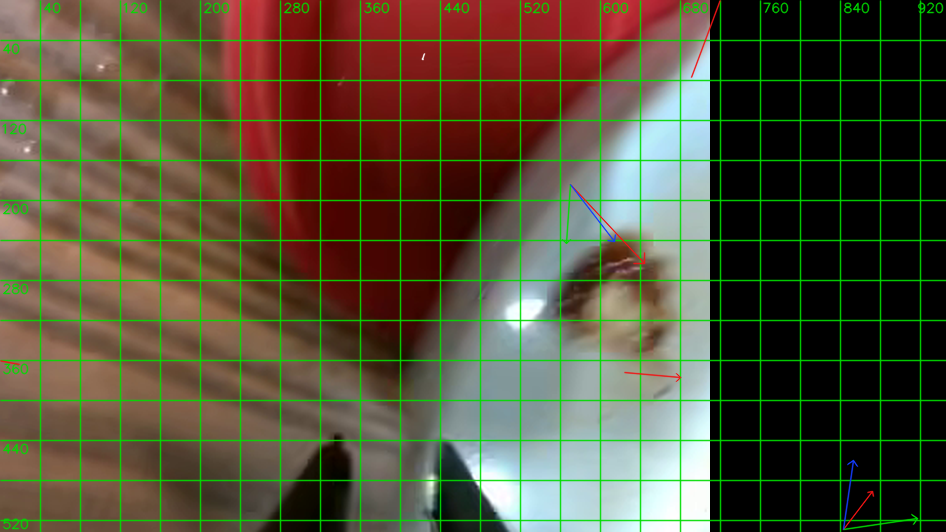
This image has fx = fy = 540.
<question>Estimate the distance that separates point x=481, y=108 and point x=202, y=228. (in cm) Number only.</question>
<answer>5.0</answer>
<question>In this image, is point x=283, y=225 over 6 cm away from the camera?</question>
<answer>Yes</answer>
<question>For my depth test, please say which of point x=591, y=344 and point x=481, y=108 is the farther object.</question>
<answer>point x=591, y=344</answer>
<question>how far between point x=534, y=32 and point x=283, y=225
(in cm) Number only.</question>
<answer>4.9</answer>
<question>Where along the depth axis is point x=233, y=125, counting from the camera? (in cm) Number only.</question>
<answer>8.1</answer>
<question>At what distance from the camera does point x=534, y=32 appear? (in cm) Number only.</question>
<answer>8.2</answer>
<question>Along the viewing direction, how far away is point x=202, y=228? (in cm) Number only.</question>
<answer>9.2</answer>
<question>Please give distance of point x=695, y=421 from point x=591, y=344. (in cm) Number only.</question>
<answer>5.2</answer>
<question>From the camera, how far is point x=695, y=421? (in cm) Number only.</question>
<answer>13.4</answer>
